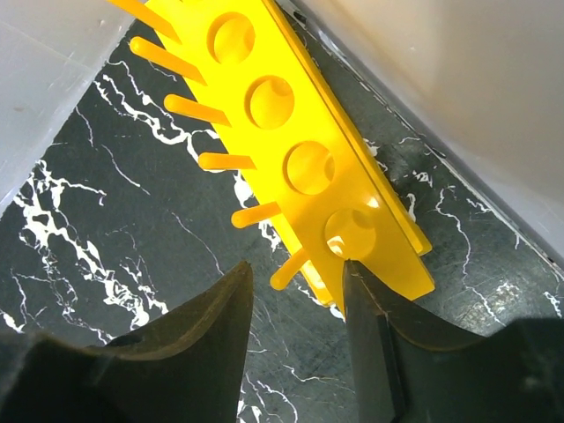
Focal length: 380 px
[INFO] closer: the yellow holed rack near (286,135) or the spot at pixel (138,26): The yellow holed rack near (286,135).
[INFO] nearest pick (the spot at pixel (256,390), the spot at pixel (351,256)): The spot at pixel (351,256).
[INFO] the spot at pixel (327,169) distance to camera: 16 cm.
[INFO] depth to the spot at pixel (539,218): 21 cm.
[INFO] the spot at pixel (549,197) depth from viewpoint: 21 cm.
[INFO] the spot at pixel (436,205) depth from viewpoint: 23 cm.
